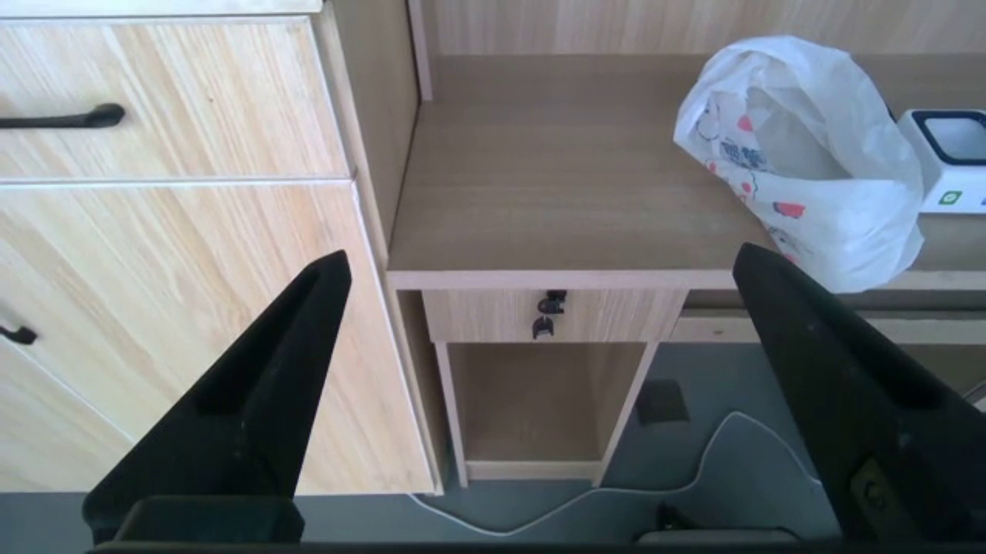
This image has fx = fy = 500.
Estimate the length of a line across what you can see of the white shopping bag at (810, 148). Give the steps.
Actual span: about 31.7 cm
Edge pixels: (718, 52), (915, 258)
Span in pixels = sqrt((915 - 718)^2 + (258 - 52)^2) = 285 px
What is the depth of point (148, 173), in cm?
40.8
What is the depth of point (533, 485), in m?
1.08
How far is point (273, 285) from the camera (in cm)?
51.6
